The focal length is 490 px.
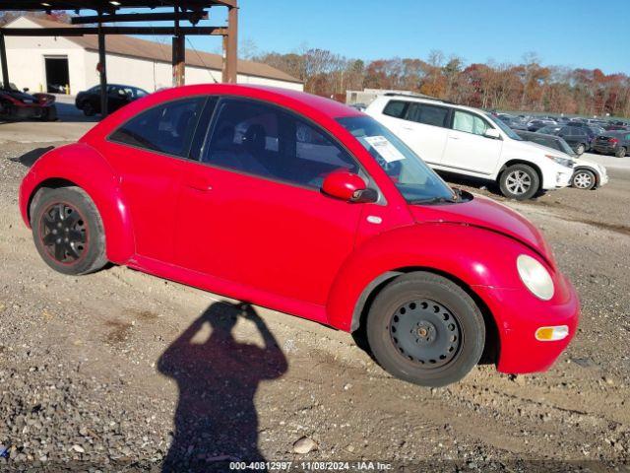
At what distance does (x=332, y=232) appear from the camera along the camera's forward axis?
10.2 ft

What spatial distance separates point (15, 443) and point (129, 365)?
79cm

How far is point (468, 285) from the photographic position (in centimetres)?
285

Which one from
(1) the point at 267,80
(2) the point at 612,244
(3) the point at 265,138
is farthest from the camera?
(1) the point at 267,80

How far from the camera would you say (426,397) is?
3033mm

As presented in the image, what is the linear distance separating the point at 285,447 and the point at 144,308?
1829 mm

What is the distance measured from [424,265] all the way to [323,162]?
0.98 metres

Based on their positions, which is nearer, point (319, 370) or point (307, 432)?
point (307, 432)

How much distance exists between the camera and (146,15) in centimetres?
1538

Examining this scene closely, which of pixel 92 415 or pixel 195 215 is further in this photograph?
pixel 195 215

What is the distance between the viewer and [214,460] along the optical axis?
235cm

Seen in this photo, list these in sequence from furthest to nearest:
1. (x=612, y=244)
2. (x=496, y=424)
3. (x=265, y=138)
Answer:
(x=612, y=244) > (x=265, y=138) > (x=496, y=424)

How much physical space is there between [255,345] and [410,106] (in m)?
9.18

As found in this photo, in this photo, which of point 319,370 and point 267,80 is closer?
point 319,370

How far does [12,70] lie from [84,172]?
51345mm

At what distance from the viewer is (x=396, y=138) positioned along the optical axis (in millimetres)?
3900

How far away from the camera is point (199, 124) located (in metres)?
3.55

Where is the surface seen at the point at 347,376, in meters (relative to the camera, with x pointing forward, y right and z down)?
(3.16, 0.21, 0.91)

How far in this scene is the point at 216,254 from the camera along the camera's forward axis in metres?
3.46

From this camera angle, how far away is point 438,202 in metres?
3.35

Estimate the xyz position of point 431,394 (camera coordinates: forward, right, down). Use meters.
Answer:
(3.07, 0.73, 0.99)

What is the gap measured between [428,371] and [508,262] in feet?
2.77

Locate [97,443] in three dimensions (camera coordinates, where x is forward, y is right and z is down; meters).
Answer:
(2.38, -1.06, 1.01)
